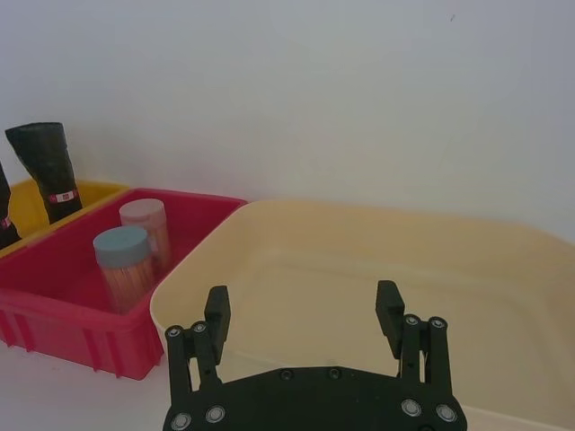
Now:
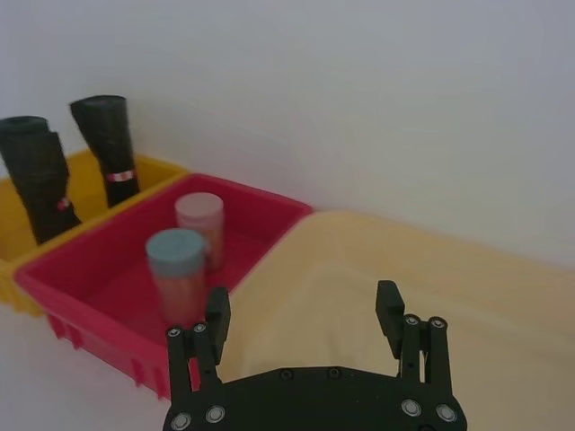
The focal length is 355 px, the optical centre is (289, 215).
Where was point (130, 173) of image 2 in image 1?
[72, 193]
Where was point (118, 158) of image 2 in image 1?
[58, 178]
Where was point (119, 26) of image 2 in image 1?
[48, 60]
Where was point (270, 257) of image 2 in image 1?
[210, 238]
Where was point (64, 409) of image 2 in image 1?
[21, 401]
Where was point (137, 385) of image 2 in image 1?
[95, 371]
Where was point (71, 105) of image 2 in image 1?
[6, 132]
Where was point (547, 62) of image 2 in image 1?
[404, 52]
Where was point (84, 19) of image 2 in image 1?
[13, 56]
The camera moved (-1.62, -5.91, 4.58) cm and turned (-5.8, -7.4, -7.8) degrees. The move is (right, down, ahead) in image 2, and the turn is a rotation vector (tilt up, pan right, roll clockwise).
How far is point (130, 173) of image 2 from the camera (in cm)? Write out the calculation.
Match in image 1: (72, 193)
Lens distortion: small
Without the rotation = (72, 193) rotated by (5.8, 7.4, 7.8) degrees = (135, 134)
Shift in y = 134 − 173 = -39 px
Pixels from centre = 134 − 215 = -81 px
Depth = (focal length × move down − pixels from centre × move ahead) ÷ shift = (355 × (-5.91) − (-81) × 4.58) ÷ (-39) = (-2098.05 − (-370.98)) ÷ (-39) = -1727.07 ÷ (-39) = 44.3 cm
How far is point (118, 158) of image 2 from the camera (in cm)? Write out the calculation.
Match in image 1: (58, 178)
Lens distortion: small
Without the rotation = (58, 178) rotated by (5.8, 7.4, 7.8) degrees = (124, 118)
Shift in y = 118 − 158 = -40 px
Pixels from centre = 118 − 215 = -97 px
Depth = (focal length × move down − pixels from centre × move ahead) ÷ shift = (355 × (-5.91) − (-97) × 4.58) ÷ (-40) = (-2098.05 − (-444.26)) ÷ (-40) = -1653.79 ÷ (-40) = 41.3 cm
